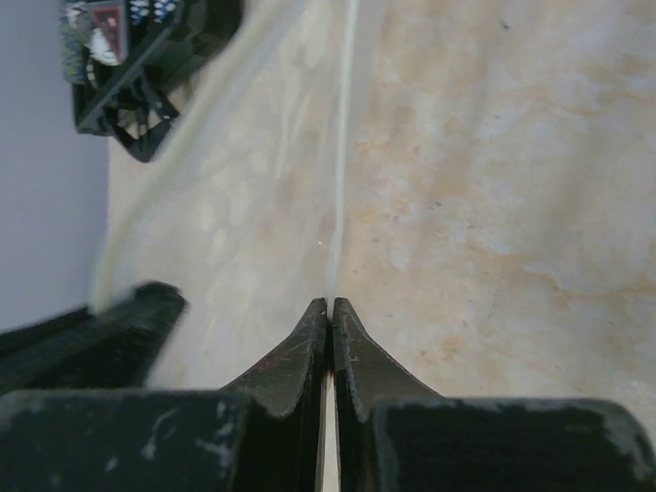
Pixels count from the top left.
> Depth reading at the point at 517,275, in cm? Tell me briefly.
It's about 19.2 cm away.
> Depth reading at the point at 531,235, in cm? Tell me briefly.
It's about 18.7 cm away.
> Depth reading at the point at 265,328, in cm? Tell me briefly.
It's about 34.6 cm away.
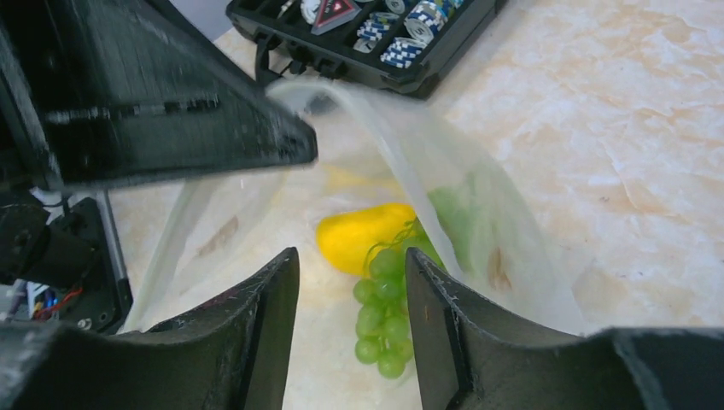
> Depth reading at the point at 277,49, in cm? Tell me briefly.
It's about 48.9 cm away.
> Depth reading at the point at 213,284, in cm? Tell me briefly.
It's about 39.0 cm away.
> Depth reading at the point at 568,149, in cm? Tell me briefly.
It's about 34.1 cm away.
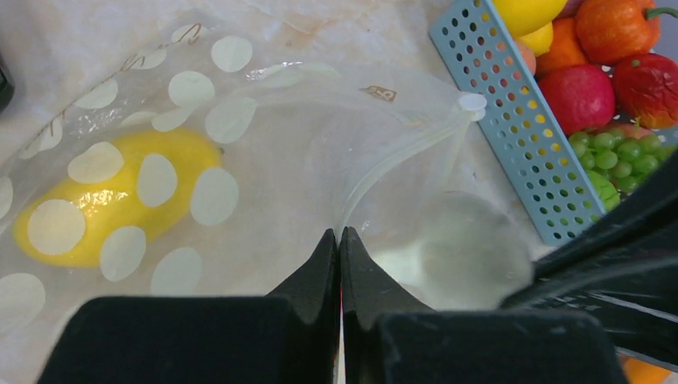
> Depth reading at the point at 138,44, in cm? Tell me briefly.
It's about 28.2 cm away.
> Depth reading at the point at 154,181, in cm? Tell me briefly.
It's about 24.0 cm away.
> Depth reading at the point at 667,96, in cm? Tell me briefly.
It's about 36.7 cm away.
